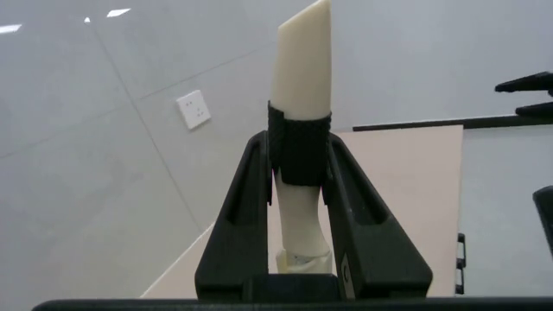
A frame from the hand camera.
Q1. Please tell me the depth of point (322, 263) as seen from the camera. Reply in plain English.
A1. Measured from the camera, point (322, 263) is 0.119 meters away.

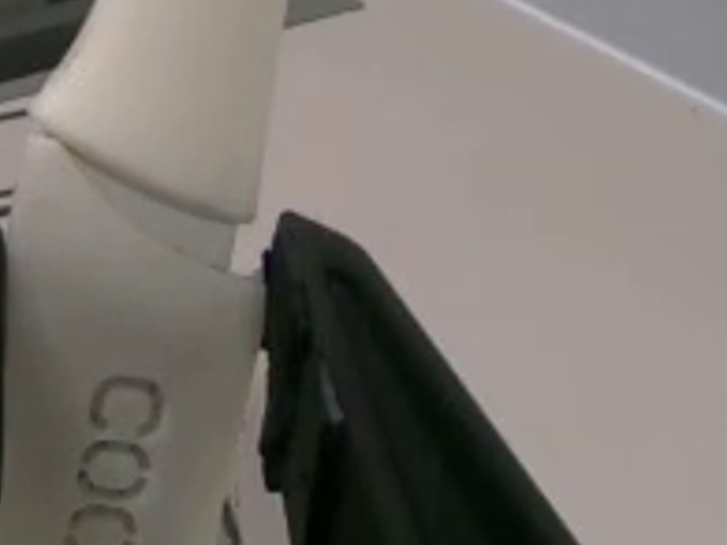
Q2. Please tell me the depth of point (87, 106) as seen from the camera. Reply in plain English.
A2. Measured from the camera, point (87, 106) is 0.106 meters away.

